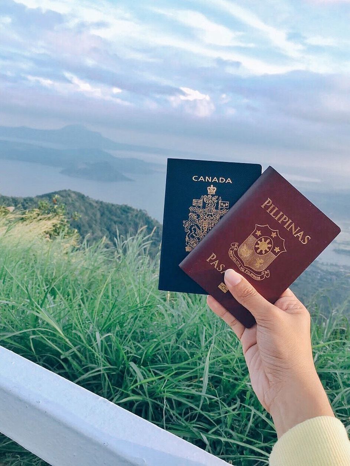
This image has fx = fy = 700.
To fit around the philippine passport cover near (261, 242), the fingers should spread 9 centimeters.
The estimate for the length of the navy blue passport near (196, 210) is 13 centimeters.
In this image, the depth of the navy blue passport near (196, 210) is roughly 66 centimeters.
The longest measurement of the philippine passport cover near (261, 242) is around 12 centimeters.
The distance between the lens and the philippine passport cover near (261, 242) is 62 centimeters.
